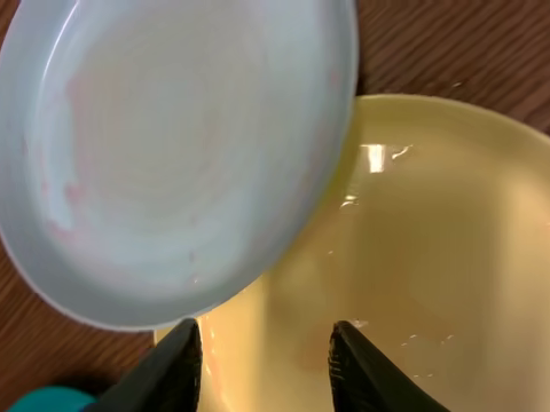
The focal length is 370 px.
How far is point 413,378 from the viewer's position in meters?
0.153

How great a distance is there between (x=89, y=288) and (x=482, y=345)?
176 mm

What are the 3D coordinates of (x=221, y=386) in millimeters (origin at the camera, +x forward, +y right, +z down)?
(168, -24, 82)

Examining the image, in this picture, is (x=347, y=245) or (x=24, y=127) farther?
(x=24, y=127)

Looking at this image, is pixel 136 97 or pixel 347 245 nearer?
pixel 347 245

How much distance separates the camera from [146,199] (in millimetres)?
184

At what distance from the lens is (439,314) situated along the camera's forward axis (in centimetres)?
15.0

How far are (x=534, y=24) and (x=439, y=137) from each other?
5.9cm

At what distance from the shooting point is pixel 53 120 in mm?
197

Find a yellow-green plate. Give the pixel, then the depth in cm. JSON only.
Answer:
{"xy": [450, 252], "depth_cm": 14.7}

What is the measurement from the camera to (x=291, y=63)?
16.2 centimetres

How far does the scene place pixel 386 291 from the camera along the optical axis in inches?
6.08

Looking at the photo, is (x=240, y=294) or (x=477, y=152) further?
(x=240, y=294)

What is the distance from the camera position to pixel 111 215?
189 millimetres

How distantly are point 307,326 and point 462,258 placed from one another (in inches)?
2.71

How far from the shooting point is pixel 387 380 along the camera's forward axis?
6.4 cm

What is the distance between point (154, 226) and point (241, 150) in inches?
2.29

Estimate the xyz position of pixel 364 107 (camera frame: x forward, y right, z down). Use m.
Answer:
(0.138, 0.033, -0.036)
